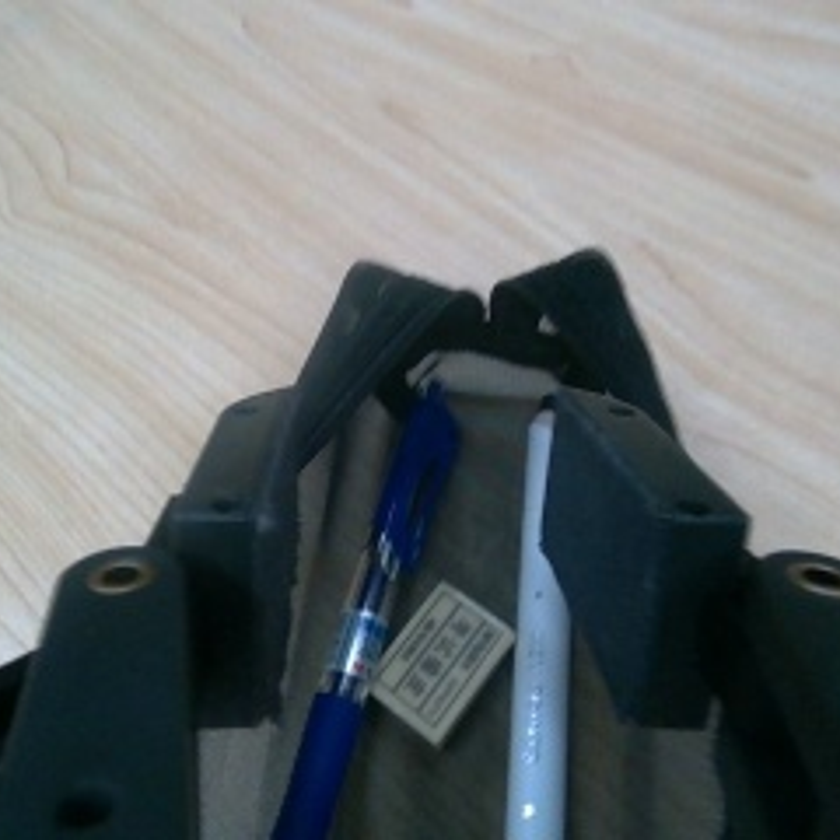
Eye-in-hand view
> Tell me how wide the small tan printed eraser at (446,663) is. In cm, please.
It measures about 2.3 centimetres.
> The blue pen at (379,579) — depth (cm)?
It's about 19.1 centimetres away.
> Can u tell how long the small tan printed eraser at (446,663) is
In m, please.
I'd put the small tan printed eraser at (446,663) at 0.032 metres.
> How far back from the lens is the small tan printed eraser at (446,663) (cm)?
18.0 centimetres.
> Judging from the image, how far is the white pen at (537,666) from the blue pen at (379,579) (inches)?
I'd say 1.7 inches.
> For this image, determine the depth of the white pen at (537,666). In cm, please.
Estimated at 17.8 centimetres.
